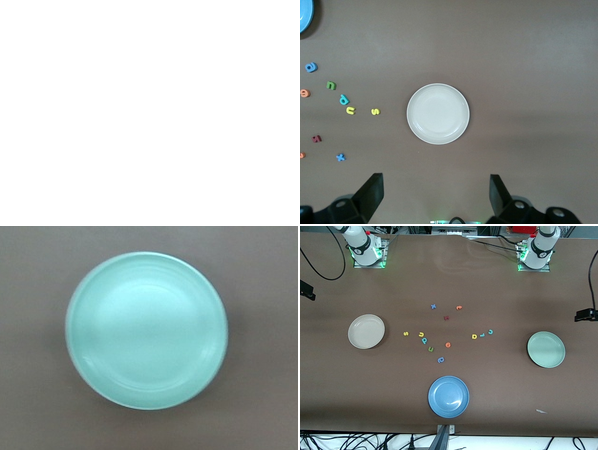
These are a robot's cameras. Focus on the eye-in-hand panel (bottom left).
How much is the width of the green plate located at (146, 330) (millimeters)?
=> Close to 199 mm.
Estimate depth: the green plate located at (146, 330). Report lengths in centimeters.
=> About 47.6 cm from the camera.
